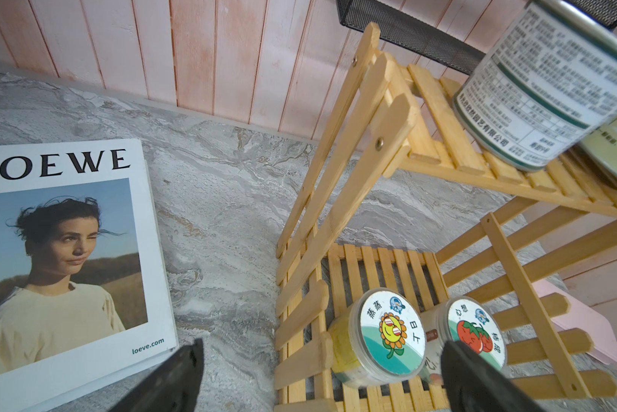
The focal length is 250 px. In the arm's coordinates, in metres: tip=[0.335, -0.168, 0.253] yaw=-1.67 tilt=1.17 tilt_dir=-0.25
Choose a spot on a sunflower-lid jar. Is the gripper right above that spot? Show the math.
Sunflower-lid jar: at (392, 330)
Going straight down, the gripper lands at: (247, 399)
Error right in the image ≈ 0.122 m
Error up in the image ≈ 0.048 m
Image right, in the arm's axes = (cos(yaw), sin(yaw)) = (cos(-1.67), sin(-1.67)) = (-0.099, -0.995)
Image up, in the arm's axes = (-sin(yaw), cos(yaw)) = (0.995, -0.099)
Move = error right · image right + error up · image up = 0.122 · (-0.099, -0.995) + 0.048 · (0.995, -0.099) = (0.036, -0.126) m
Goal = tip + move = (0.335, -0.168) + (0.036, -0.126) = (0.371, -0.294) m
Length of the move = √(0.036² + (-0.126)²) = 0.131 m
Lined up (within 0.02 m)? 0.131 ≥ 0.02, so no
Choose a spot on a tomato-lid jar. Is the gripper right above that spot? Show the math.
Tomato-lid jar: at (476, 328)
Going straight down, the gripper lands at: (247, 399)
Error right in the image ≈ 0.231 m
Error up in the image ≈ 0.059 m
Image right, in the arm's axes = (cos(yaw), sin(yaw)) = (cos(-1.67), sin(-1.67)) = (-0.099, -0.995)
Image up, in the arm's axes = (-sin(yaw), cos(yaw)) = (0.995, -0.099)
Move = error right · image right + error up · image up = 0.231 · (-0.099, -0.995) + 0.059 · (0.995, -0.099) = (0.036, -0.236) m
Goal = tip + move = (0.335, -0.168) + (0.036, -0.236) = (0.371, -0.404) m
Length of the move = √(0.036² + (-0.236)²) = 0.239 m
Lined up (within 0.02 m)? 0.239 ≥ 0.02, so no
